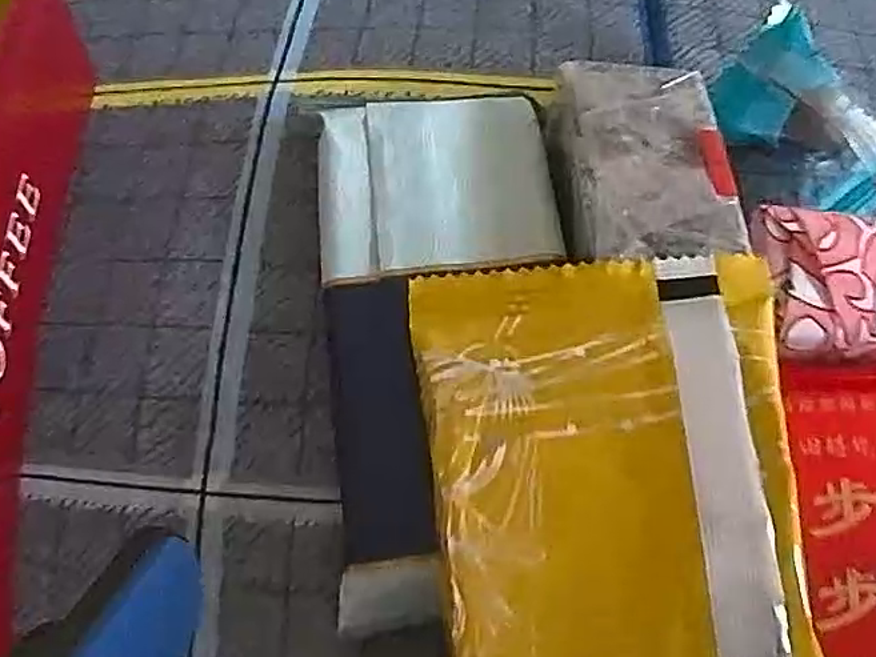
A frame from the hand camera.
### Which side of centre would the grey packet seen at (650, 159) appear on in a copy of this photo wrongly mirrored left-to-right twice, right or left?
Right.

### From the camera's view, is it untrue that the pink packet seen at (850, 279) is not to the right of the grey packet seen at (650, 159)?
Yes.

